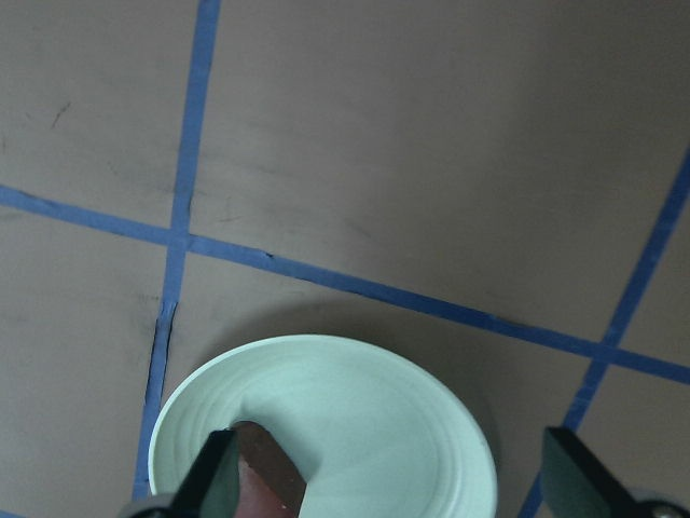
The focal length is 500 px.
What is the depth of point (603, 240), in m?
0.253
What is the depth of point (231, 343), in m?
0.290
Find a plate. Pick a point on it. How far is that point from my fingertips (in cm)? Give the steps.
Where the fingertips would meet: pixel (386, 439), depth ≈ 16.0 cm
Plate: pixel (382, 441), depth ≈ 29.9 cm
Ahead = object depth − fingertip depth = 29.9 − 16.0 = 13.9 cm
Right of the fingertips ≈ 0.8 cm
Down from the fingertips ≈ 5.2 cm
Straight-line distance = √(ahead² + right² + down²) = √(13.9² + 0.8² + 5.2²) = 14.9 cm
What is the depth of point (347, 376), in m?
0.287
